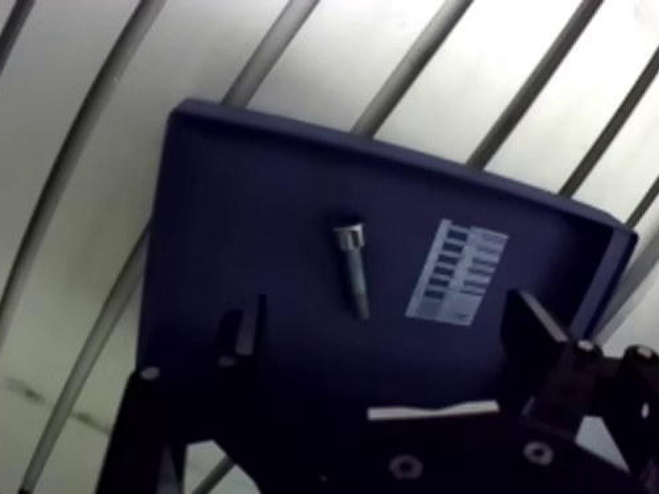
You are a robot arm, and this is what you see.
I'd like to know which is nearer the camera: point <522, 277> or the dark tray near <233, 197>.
The dark tray near <233, 197>.
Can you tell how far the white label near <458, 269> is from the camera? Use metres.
0.228 metres.
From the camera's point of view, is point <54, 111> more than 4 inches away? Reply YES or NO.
YES.
